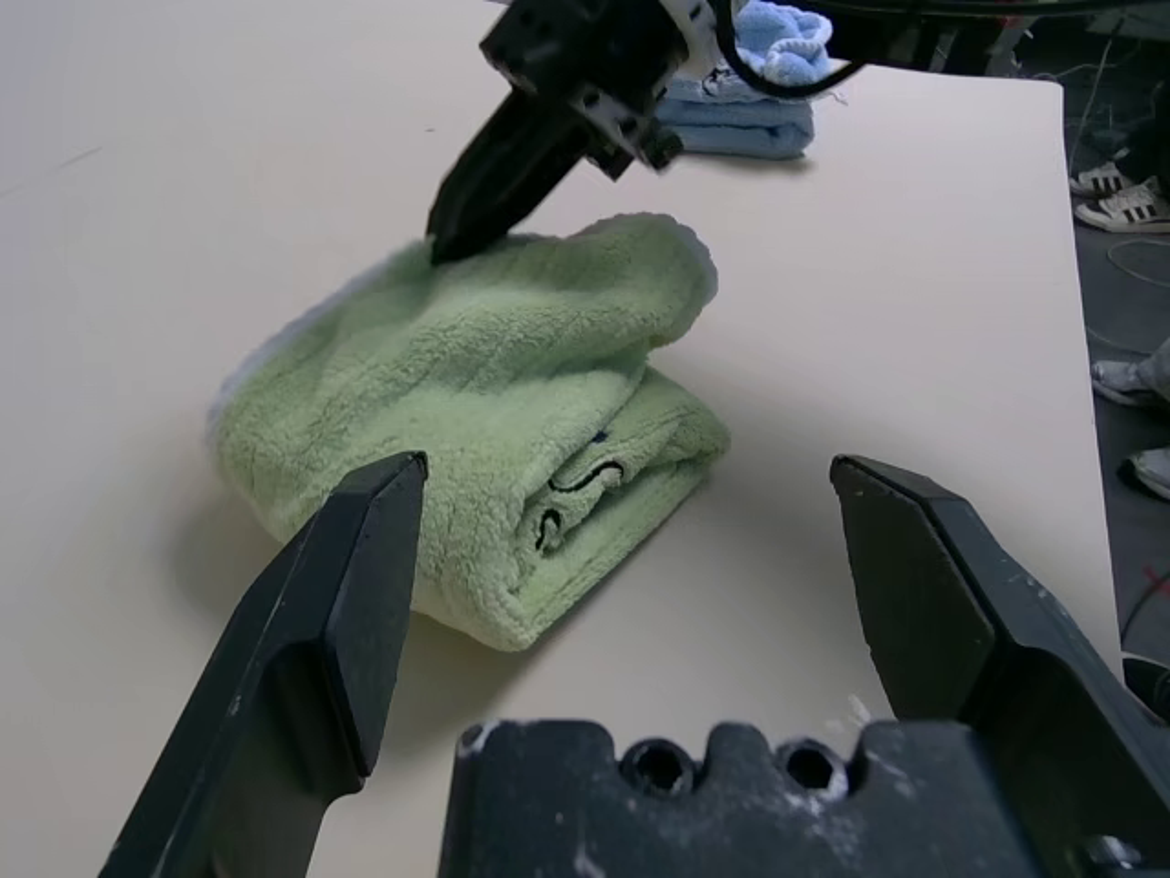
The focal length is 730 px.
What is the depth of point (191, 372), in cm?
32.6
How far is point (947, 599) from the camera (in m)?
0.087
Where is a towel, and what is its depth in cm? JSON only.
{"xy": [498, 364], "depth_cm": 21.9}
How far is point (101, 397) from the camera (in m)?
0.312
